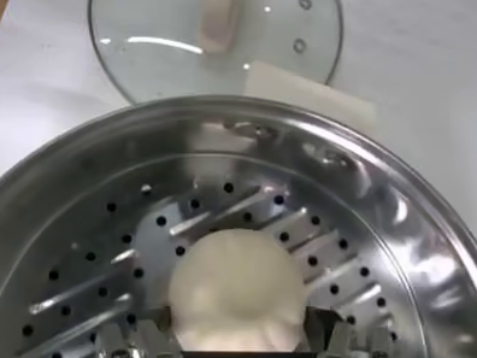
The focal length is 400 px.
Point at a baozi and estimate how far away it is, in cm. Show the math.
Location: (231, 289)
Endpoints: (169, 290), (307, 290)
Size in pixels = 307 - 169 = 138 px
Actual size ~ 8.1 cm
Distance = focal length * actual size / size in pixels = 400 * 8.1 / 138 = 23.5 cm
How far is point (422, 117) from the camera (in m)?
0.459
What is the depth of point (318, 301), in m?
0.263
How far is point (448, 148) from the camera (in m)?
0.457
